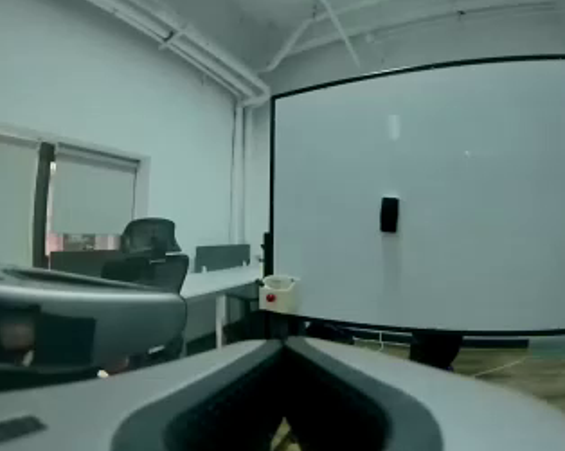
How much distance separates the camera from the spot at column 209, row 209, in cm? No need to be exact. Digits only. 277
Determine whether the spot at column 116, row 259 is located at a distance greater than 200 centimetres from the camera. No.
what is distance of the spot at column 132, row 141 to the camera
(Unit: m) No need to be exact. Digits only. 2.03
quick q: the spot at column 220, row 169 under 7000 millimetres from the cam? Yes.
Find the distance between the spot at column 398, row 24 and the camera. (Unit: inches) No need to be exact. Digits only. 91
